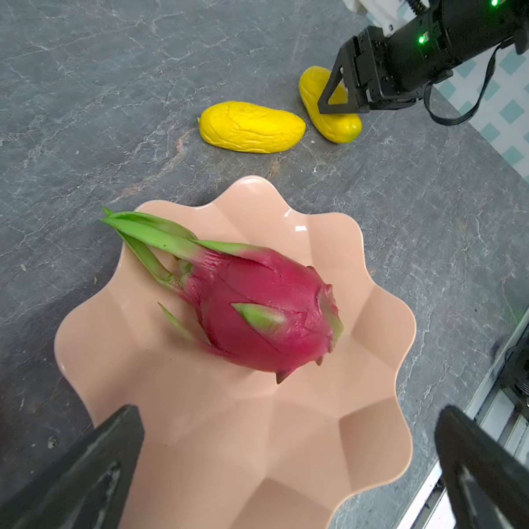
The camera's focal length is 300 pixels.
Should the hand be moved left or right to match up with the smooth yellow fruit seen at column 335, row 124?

Right

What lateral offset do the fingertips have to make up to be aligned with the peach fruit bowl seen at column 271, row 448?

0.9 centimeters left

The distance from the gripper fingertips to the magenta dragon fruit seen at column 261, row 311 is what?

~10.2 centimeters

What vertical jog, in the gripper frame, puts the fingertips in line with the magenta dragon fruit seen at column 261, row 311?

2.9 centimeters down

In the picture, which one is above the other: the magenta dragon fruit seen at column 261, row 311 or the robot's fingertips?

The magenta dragon fruit seen at column 261, row 311

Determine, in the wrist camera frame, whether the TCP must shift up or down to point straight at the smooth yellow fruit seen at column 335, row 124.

Up

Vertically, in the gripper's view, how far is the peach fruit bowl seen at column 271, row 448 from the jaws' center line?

13.4 centimeters down

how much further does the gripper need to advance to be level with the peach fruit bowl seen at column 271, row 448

~7.7 centimeters

